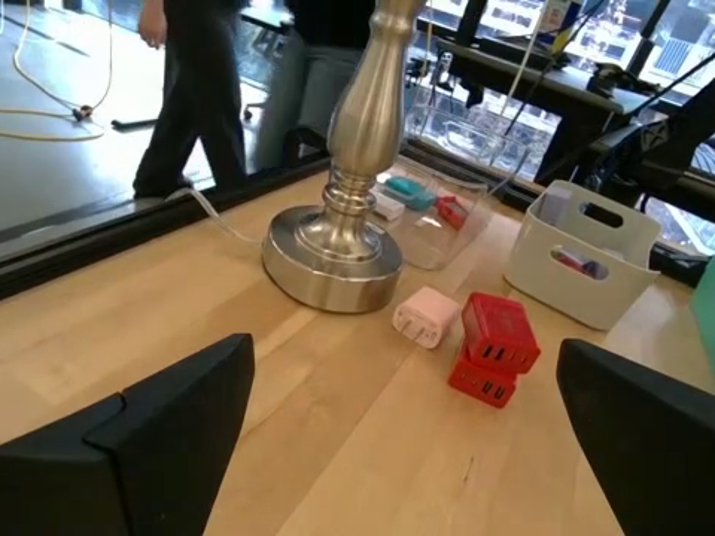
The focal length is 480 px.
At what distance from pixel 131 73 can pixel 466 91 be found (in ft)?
10.305

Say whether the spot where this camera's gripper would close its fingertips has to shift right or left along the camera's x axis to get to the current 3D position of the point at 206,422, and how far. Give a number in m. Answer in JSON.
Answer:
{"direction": "left", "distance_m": 0.036}

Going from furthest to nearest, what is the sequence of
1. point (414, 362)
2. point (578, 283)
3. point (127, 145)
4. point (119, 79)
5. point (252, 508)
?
point (119, 79) → point (127, 145) → point (578, 283) → point (414, 362) → point (252, 508)

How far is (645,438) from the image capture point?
0.251ft

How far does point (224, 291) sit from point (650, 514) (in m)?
0.355

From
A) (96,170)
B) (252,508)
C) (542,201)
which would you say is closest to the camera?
(252,508)

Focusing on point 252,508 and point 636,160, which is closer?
point 252,508

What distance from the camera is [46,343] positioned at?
30.4cm

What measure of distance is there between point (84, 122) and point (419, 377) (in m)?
2.958

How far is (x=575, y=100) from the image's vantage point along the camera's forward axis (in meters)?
1.035

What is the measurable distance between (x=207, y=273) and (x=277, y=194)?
0.190 meters

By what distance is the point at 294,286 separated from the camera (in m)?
0.403

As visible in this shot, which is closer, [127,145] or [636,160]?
[636,160]

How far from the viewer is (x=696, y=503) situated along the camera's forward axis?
67mm

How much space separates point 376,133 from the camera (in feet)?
1.198

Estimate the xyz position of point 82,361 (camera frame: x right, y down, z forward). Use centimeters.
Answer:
(-17.2, 5.8, 30.0)

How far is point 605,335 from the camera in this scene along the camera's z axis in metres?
0.496

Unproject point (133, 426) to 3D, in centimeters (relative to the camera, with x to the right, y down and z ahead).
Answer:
(-3.0, 2.1, 6.4)

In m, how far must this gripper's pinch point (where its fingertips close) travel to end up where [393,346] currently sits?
0.286

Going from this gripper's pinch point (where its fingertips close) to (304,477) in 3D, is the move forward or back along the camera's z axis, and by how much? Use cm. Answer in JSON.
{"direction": "forward", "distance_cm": 16.4}

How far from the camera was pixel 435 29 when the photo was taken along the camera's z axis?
1221mm

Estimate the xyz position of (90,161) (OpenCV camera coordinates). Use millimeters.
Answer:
(-1324, -527, 2381)

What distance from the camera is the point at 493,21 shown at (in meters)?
1.245

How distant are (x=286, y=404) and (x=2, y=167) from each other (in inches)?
95.11

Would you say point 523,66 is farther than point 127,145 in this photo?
No

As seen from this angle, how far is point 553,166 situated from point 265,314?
3.058ft

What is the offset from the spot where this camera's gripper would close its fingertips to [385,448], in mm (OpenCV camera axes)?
(7, 95, 196)
